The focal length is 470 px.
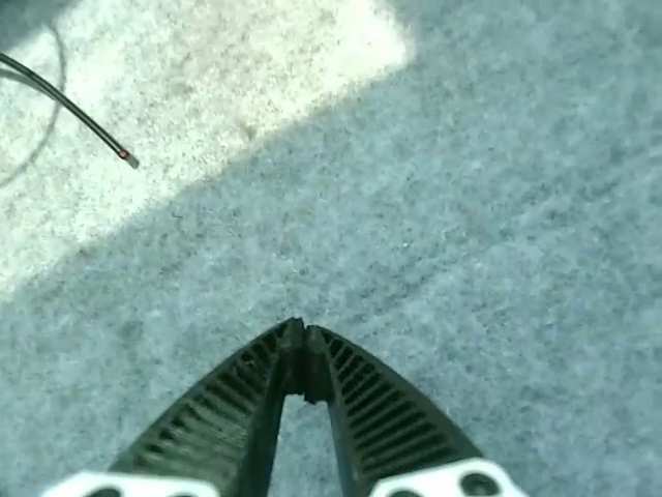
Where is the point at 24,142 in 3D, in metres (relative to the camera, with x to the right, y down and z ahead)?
(-0.138, -0.046, 0.201)

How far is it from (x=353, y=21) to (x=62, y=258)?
14.5 cm

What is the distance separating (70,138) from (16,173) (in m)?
0.029

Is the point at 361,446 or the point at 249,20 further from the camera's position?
the point at 249,20

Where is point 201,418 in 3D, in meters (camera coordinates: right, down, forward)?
(-0.028, 0.033, 0.091)

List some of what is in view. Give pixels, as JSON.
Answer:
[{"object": "thin black wire", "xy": [72, 110]}]

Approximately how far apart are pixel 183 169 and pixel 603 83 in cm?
15.0

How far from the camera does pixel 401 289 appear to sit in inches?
5.97

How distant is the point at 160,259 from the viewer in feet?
0.570

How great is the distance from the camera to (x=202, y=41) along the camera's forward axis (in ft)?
0.627

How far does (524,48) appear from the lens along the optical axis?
160 mm

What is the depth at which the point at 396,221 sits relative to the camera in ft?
0.515

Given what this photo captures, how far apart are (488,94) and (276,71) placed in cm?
8.0

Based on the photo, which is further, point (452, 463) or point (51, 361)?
point (51, 361)

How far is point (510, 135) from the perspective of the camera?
15.5 cm

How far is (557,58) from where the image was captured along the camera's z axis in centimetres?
15.7

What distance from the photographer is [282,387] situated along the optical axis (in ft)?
0.366

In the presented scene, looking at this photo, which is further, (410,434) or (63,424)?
(63,424)
